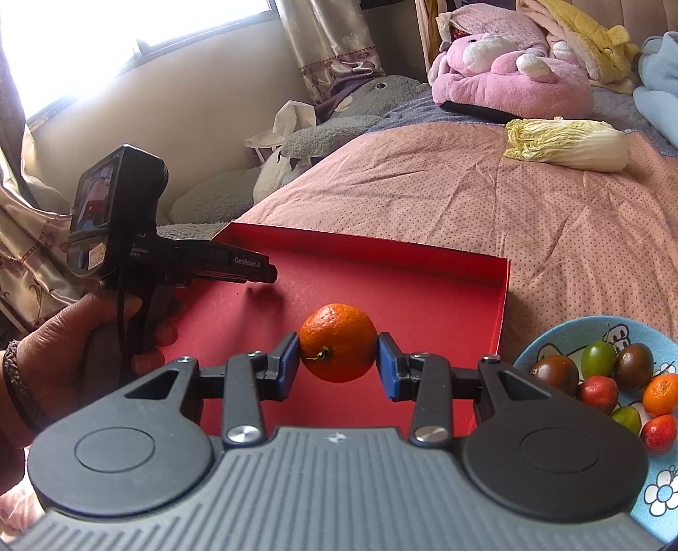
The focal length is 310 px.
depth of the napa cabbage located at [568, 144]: 0.347 m
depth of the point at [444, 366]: 0.088 m
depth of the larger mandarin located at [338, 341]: 0.128 m
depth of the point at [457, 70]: 0.595 m
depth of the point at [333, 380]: 0.133 m
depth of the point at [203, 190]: 1.064 m
